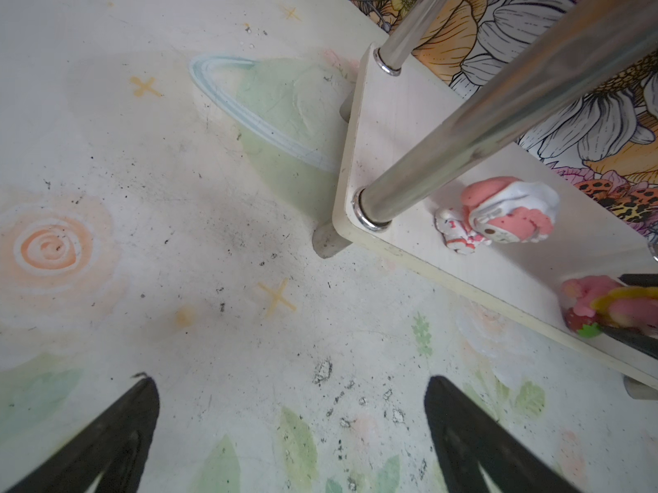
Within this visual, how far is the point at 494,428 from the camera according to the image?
76 mm

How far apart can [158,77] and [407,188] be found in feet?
0.706

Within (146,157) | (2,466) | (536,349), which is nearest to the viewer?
(2,466)

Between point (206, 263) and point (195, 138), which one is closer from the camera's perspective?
point (206, 263)

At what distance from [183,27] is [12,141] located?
0.171m

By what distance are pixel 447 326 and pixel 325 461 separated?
16.1 cm

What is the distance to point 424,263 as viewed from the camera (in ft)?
0.642

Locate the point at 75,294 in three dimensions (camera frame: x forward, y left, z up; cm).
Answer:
(13.9, 14.3, -2.6)

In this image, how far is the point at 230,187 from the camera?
8.29 inches

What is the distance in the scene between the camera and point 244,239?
0.203m

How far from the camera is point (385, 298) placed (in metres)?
0.255

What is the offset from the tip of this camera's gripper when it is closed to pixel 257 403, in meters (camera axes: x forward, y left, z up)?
(0.078, 0.033, -0.045)

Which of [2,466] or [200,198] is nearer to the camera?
[2,466]

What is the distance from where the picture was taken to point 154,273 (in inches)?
6.44

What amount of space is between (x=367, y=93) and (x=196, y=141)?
0.143 meters

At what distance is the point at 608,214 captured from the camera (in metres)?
0.407

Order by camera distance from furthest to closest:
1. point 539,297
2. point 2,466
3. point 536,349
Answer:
1. point 536,349
2. point 539,297
3. point 2,466

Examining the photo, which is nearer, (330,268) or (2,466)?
(2,466)

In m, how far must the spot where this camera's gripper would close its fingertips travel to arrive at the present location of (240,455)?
0.101

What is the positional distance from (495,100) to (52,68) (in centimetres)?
27.0

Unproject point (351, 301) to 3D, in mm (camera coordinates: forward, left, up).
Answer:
(235, -16, -42)

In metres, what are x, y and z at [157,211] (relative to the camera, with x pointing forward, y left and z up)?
(0.176, 0.118, 0.022)

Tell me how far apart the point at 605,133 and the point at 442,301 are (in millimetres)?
470

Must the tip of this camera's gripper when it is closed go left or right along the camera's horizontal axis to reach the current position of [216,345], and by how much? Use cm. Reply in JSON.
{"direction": "left", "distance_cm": 5.9}

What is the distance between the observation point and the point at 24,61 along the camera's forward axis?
0.159 metres

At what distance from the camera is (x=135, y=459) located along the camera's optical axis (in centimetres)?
7.8

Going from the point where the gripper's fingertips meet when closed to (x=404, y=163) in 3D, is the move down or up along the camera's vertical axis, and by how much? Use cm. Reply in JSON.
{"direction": "up", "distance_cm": 8.9}
